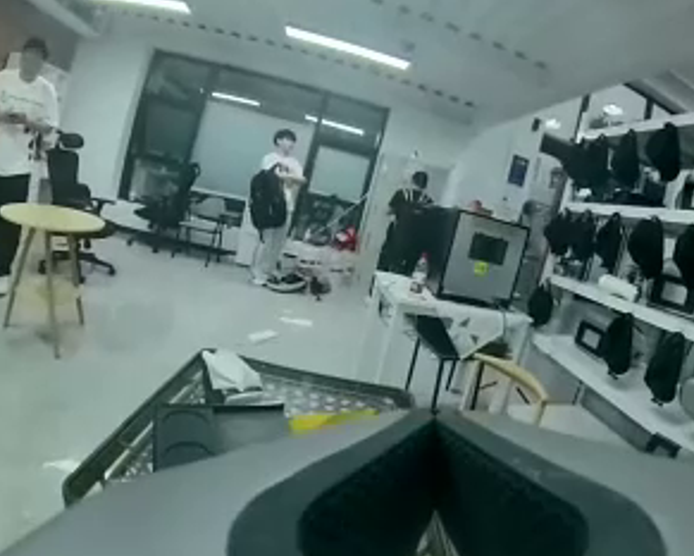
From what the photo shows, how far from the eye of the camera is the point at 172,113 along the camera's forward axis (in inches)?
185.31

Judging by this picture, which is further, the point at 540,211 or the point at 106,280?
the point at 540,211

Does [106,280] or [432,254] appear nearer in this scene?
[432,254]

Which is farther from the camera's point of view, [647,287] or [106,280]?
[106,280]

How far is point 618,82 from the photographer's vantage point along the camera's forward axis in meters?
2.413

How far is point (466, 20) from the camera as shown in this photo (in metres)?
2.479

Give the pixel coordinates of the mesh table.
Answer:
(115,459)

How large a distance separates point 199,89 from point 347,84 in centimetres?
210.0

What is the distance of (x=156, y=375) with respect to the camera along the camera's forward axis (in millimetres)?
1959

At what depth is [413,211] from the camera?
88.58 inches

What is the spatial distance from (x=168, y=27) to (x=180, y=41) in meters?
0.297

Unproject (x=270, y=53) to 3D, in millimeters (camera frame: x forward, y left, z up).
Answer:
(4425, 1150, 3008)

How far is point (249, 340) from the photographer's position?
104.83 inches

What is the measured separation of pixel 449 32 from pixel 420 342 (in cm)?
270.1

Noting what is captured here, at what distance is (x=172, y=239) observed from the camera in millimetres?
4620

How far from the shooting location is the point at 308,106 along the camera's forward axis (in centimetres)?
476.9

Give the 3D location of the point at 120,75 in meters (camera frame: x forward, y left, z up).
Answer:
(4.317, 3.266, 2.671)

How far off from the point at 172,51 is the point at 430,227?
4621 mm
